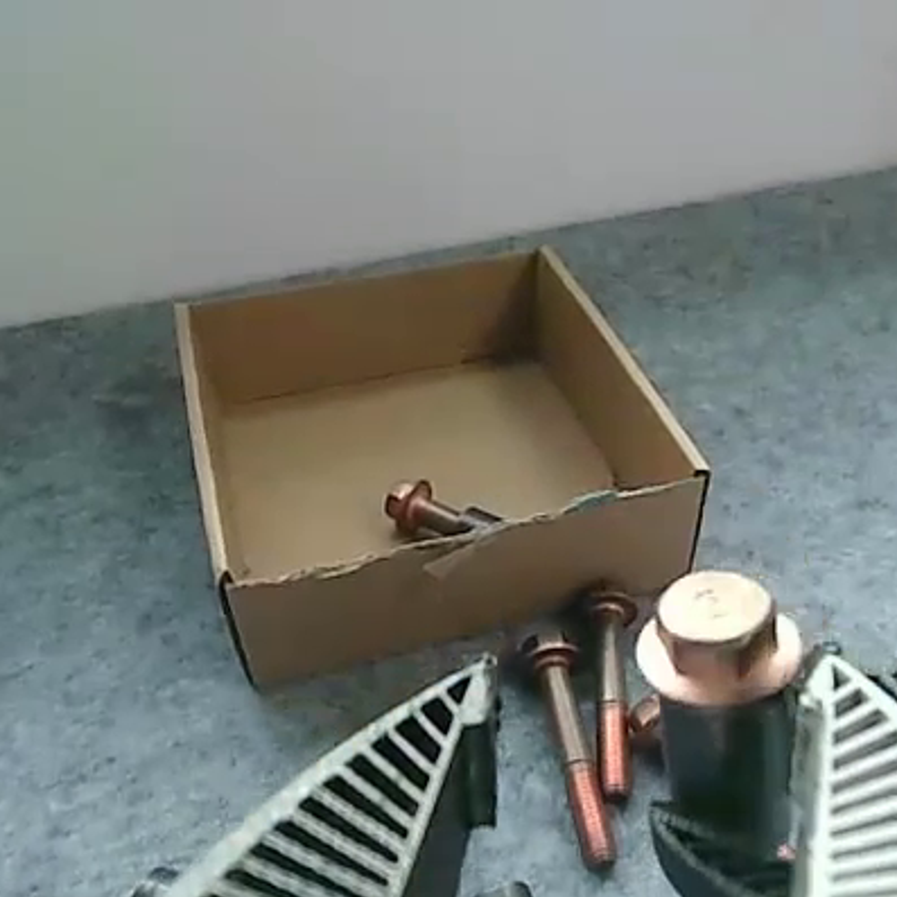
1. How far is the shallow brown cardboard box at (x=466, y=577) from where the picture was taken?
Approx. 31.5 centimetres.
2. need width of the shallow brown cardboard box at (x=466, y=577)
Approx. 15.2 centimetres.
